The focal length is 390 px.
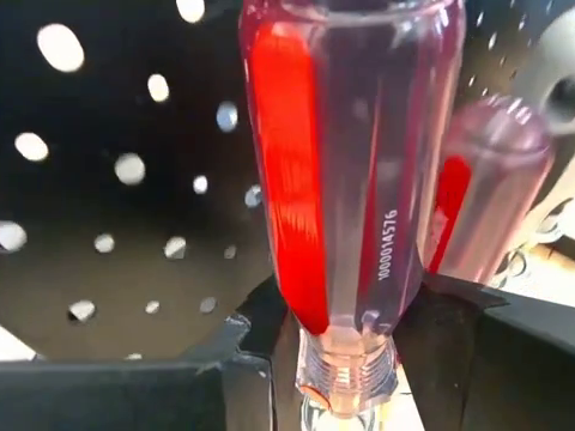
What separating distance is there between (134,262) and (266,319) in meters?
0.041

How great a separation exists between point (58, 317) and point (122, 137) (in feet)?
0.149

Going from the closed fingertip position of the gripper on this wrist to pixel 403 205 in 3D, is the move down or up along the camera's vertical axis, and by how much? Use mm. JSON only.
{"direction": "up", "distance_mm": 22}

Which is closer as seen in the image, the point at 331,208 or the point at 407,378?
the point at 331,208

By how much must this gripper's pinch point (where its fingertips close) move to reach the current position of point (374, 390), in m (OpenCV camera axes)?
(0.003, 0.022, -0.017)

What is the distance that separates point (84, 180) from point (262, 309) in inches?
1.73

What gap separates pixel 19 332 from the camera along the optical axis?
88mm

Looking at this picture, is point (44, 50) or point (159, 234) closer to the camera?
point (44, 50)

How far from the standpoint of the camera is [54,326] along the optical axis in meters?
0.093

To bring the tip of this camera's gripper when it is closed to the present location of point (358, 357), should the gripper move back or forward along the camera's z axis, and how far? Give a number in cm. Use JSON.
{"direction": "back", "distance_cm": 2.4}

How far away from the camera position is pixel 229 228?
0.109m

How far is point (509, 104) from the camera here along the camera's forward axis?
0.279 ft

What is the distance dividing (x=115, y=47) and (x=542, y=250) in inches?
13.02

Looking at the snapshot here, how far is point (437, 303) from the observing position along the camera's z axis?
7.7 centimetres

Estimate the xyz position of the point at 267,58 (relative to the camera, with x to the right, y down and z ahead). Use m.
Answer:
(-0.003, -0.021, 0.051)

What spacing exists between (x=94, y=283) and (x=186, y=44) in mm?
57

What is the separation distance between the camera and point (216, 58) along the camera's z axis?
8.4 cm

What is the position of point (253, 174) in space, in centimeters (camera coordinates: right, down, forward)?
(-0.9, -1.1, 10.5)

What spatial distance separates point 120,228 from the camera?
9.0cm

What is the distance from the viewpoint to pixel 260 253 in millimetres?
121

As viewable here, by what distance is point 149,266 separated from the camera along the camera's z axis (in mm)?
99

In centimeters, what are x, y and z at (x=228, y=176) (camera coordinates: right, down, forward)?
(-1.5, -1.0, 10.1)

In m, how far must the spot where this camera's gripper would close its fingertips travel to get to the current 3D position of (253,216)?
0.034

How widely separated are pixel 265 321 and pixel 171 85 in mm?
51
